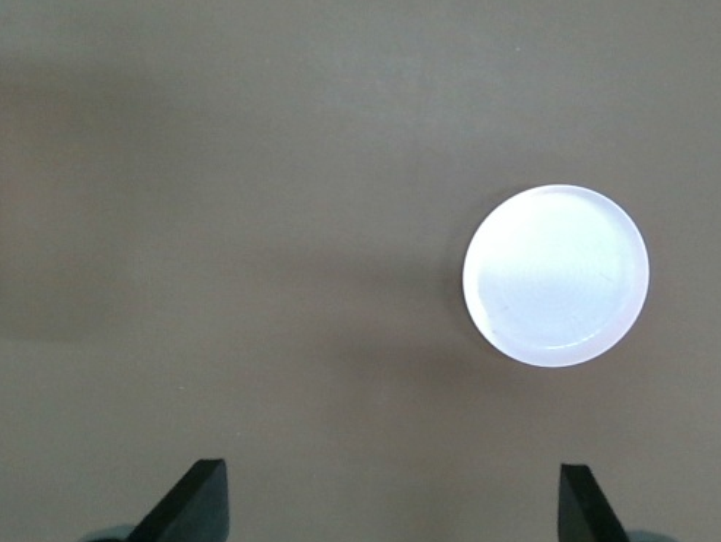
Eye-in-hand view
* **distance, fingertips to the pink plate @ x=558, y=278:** 0.438 m.
